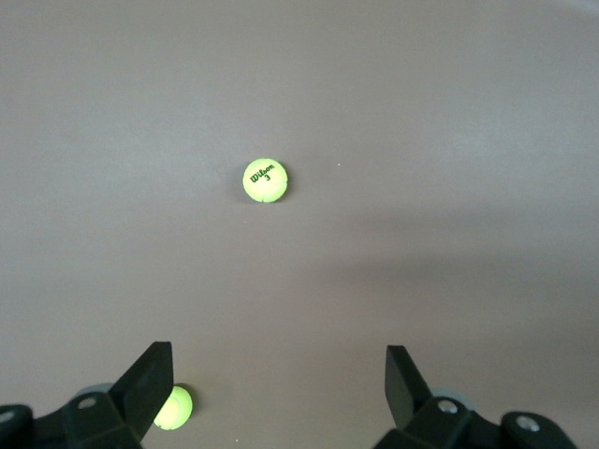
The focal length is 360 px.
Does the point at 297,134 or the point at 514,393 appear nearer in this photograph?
the point at 297,134

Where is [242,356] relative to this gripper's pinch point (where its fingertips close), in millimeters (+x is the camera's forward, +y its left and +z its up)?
(477, 95, -165)

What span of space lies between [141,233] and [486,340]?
24.80 inches

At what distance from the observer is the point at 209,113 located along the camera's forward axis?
587 millimetres

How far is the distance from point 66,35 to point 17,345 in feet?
1.75

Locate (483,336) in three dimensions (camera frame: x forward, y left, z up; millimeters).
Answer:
(642, -322, -192)

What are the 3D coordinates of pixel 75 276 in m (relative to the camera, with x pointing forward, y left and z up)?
(0.619, 0.391, -0.082)

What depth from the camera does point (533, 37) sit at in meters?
0.58

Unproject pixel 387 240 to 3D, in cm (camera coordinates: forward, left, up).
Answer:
(61.8, -14.4, -2.1)

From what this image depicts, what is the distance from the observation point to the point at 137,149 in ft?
1.95

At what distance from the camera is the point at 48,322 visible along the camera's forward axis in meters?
0.63

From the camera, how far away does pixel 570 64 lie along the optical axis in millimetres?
584

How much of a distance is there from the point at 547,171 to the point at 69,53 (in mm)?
806

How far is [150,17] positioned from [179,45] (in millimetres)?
61

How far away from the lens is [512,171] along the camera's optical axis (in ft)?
1.99

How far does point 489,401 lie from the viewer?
65.8 centimetres

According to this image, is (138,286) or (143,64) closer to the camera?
(143,64)

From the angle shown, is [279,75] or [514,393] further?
[514,393]

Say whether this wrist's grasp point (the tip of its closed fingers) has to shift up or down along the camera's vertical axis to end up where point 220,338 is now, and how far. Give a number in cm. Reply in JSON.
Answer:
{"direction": "down", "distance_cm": 13.1}

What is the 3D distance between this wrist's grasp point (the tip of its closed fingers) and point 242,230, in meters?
0.46

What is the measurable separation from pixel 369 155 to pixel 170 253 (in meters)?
0.37

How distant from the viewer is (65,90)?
57.9 centimetres

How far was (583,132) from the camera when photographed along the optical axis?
599mm

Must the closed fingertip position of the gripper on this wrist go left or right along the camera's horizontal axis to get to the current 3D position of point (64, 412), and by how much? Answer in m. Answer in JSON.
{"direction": "left", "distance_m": 0.057}

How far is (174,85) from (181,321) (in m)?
0.40
